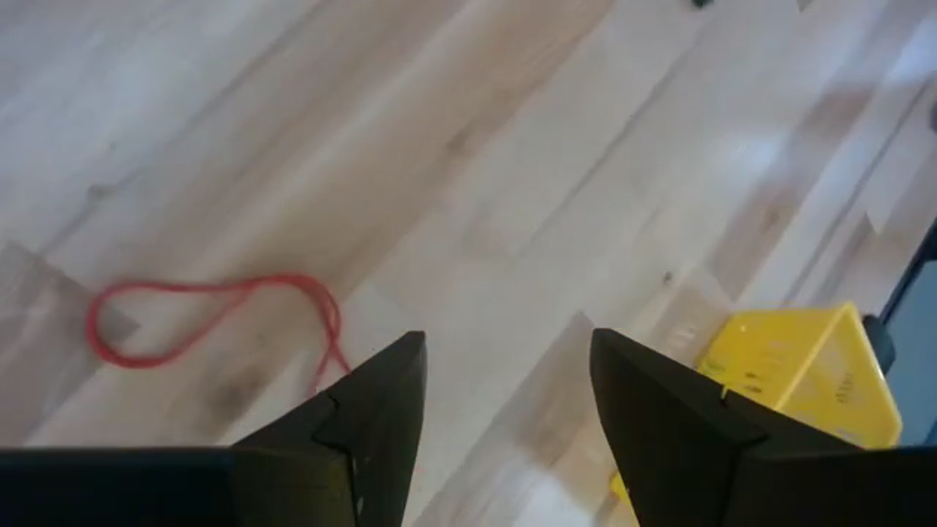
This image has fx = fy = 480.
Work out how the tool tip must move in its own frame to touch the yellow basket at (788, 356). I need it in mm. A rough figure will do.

142 right, 62 down, 102 forward

